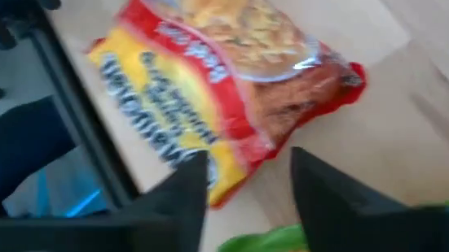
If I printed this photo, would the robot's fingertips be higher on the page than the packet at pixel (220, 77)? No.
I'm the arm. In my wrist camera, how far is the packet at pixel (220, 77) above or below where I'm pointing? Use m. A correction of 0.03 meters up.
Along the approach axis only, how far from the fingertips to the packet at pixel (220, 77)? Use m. About 0.03 meters along the axis.
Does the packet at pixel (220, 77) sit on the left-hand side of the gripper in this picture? Yes
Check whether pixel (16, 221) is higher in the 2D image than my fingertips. No.
